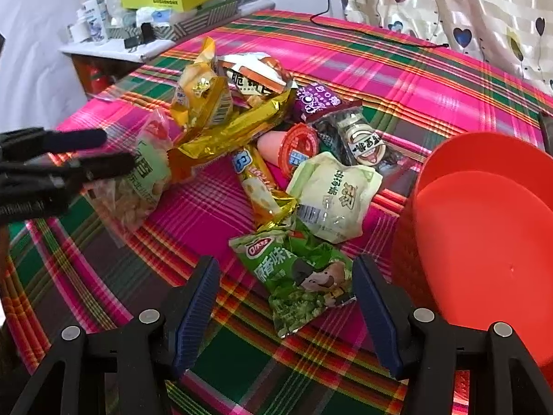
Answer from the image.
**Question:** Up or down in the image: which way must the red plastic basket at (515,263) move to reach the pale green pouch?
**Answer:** Up

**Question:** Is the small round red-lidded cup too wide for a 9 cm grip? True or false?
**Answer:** False

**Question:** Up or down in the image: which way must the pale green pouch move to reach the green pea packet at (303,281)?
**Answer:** Down

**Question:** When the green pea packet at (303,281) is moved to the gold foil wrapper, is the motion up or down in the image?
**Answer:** Up

